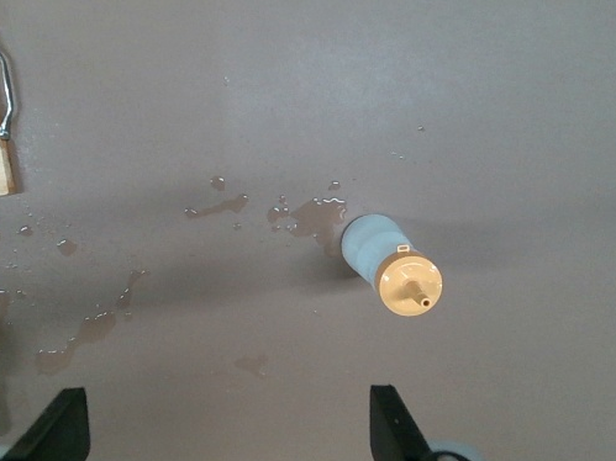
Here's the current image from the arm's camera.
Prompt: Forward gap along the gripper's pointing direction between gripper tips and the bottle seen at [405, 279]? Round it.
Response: 23 cm.

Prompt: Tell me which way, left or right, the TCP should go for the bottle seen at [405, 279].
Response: Right.

